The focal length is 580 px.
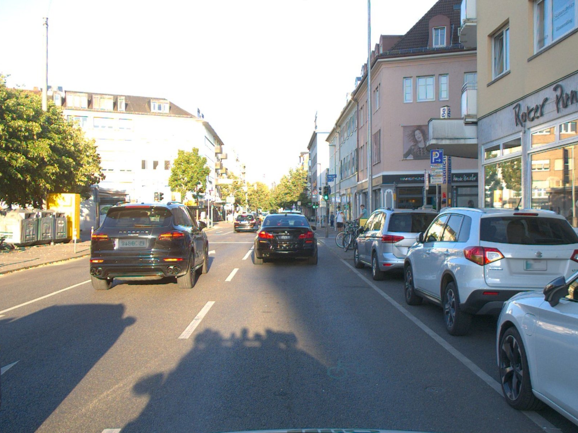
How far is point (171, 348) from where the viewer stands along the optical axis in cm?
667

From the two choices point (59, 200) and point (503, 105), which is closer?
point (503, 105)

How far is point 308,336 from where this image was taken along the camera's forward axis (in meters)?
7.27

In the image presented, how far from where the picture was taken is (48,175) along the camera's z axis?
2860 cm

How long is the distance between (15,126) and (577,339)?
2556 cm

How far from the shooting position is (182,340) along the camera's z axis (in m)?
7.01

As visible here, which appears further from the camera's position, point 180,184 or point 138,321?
point 180,184

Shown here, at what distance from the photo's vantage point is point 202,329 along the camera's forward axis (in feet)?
25.2

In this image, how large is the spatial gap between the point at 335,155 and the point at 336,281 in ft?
197

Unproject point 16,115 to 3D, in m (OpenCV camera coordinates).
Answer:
(-12.01, -4.26, 25.93)

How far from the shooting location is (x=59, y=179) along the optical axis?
99.9 feet

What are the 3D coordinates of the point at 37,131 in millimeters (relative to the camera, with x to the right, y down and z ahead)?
(-11412, -3703, 26725)

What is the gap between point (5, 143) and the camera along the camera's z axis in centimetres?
2399

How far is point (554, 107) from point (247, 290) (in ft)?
28.4

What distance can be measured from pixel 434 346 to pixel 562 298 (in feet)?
9.84

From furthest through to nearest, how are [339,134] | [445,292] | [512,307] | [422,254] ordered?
[339,134], [422,254], [445,292], [512,307]

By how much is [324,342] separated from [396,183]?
30.1 m

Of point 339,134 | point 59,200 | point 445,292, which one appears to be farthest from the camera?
point 339,134

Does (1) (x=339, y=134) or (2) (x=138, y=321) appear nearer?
(2) (x=138, y=321)

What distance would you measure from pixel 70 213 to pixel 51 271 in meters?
14.5

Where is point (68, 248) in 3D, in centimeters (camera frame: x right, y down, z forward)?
(-986, 138, 2630)

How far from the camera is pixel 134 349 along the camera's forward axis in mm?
6577

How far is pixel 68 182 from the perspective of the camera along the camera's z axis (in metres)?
31.2
